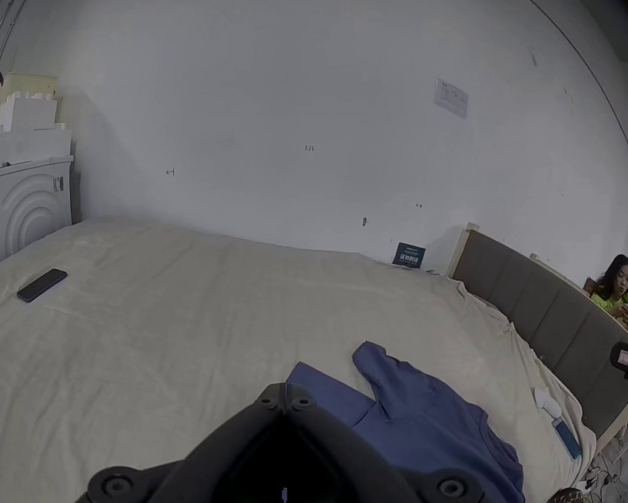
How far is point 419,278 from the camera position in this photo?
1103 mm

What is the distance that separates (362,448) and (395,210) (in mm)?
1253

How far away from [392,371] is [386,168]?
0.96 meters

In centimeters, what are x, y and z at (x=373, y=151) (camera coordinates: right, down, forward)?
(28.9, -48.1, 110.5)

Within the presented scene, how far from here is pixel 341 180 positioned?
1.14 meters

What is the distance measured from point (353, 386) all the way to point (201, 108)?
1.22 meters

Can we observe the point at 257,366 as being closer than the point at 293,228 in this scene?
Yes

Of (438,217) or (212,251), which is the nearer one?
(212,251)

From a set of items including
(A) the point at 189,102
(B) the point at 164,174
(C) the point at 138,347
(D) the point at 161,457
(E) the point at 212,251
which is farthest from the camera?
(B) the point at 164,174

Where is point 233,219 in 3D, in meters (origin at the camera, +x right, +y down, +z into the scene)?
(-0.383, -0.160, 1.137)

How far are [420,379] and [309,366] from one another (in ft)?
0.82

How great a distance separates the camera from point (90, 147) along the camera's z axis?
0.89 m

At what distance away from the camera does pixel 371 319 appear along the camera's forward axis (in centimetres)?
65.8

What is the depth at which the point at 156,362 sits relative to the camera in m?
0.34

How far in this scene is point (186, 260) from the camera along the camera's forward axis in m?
0.73

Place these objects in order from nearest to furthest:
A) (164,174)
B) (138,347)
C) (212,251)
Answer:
(138,347) → (212,251) → (164,174)

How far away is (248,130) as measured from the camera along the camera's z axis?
101.1 cm

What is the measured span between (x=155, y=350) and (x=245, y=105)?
1047 mm

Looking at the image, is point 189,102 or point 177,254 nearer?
point 177,254

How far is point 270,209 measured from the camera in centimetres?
114.3

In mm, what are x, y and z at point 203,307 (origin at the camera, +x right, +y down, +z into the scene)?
(-259, 129, 522)

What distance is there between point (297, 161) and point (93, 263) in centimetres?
92.1

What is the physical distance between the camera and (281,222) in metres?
1.17
